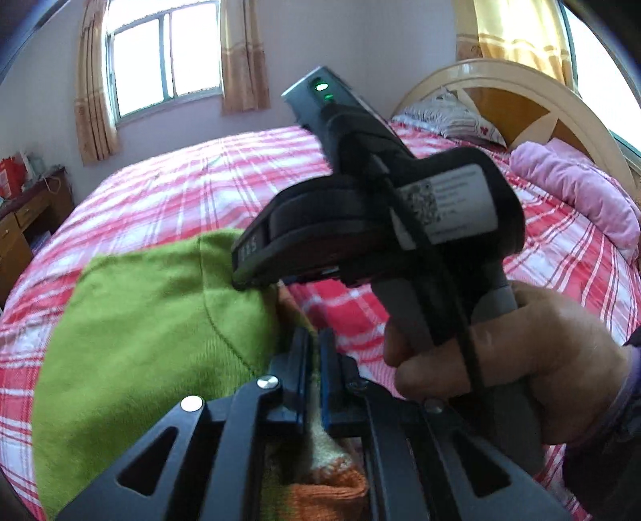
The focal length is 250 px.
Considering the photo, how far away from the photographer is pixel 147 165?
0.771 metres

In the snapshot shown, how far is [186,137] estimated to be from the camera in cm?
151.9

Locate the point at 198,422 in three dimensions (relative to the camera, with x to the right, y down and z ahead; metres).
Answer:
(-0.035, 0.046, 0.058)

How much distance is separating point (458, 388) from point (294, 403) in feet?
0.185

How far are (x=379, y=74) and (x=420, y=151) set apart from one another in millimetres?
1675

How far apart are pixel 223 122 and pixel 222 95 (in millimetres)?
234

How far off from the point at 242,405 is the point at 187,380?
57mm

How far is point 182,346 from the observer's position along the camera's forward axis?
0.120 m

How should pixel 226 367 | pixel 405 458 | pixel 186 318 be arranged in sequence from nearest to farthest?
pixel 405 458
pixel 226 367
pixel 186 318

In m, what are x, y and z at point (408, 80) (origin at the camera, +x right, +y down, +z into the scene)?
(0.705, -1.416, 1.300)

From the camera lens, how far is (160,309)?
14.5cm

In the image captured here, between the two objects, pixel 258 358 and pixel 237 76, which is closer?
pixel 258 358

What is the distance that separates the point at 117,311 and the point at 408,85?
203.8 cm

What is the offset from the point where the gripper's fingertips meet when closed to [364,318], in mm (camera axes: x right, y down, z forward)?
(37, -1, 43)

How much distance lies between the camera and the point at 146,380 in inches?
3.91

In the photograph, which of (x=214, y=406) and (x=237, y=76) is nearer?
(x=214, y=406)

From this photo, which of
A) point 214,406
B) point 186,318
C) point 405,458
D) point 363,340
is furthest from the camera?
point 363,340

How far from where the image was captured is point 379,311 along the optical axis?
0.178 meters

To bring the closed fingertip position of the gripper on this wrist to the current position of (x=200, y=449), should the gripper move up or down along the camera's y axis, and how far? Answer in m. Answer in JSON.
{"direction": "down", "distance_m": 0.019}

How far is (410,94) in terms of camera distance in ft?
4.277

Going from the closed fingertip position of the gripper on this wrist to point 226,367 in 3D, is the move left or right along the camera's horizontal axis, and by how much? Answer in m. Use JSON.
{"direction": "left", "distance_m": 0.044}

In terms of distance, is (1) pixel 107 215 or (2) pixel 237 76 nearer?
(1) pixel 107 215

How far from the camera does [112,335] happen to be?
12.1 cm

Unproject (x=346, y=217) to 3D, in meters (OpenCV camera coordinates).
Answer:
(0.008, -0.014, 0.062)

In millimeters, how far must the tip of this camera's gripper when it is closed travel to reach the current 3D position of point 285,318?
29

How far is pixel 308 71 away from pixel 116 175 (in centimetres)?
161.8

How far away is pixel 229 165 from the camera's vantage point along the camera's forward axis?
527 mm
